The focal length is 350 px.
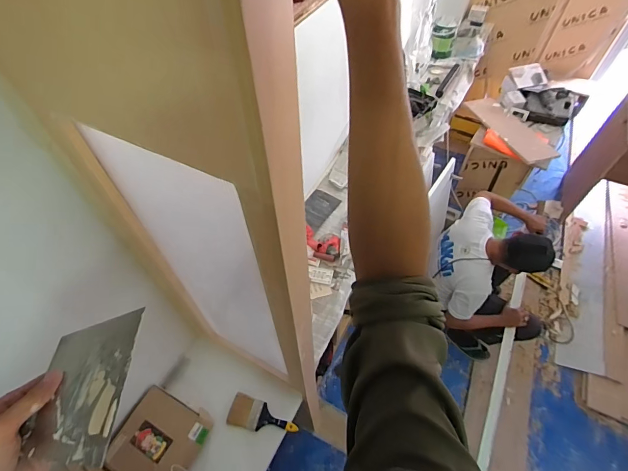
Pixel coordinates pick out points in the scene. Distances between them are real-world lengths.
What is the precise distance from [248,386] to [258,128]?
1243 millimetres

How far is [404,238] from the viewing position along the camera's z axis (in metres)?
0.315

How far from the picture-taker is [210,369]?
1.381m

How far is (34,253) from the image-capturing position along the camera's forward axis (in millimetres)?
860

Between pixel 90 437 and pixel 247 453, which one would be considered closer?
pixel 90 437

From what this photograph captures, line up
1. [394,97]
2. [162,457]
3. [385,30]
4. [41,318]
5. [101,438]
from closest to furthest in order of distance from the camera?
[385,30] → [394,97] → [101,438] → [41,318] → [162,457]

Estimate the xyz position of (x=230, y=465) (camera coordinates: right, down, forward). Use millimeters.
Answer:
(-289, 792, 1210)

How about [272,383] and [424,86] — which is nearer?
[272,383]

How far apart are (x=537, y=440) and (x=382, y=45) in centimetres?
249.0

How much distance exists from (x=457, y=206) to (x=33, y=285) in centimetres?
262.3

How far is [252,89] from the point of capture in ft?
0.976

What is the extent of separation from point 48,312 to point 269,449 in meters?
0.853

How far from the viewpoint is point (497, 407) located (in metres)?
1.886

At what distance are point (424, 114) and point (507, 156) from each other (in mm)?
734

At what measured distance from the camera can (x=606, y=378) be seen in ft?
7.211

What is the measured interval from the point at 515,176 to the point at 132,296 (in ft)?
8.344

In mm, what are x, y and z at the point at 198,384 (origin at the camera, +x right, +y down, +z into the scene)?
(-452, 581, 1366)

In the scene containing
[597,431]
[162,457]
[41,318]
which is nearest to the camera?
[41,318]

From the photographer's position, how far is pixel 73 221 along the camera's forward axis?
0.926m

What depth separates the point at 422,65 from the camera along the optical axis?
1.613 metres

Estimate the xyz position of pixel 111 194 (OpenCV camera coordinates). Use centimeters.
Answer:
(-44.2, -9.0, 75.5)

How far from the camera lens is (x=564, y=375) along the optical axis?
2268 millimetres

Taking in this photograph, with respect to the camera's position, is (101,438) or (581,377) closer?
(101,438)
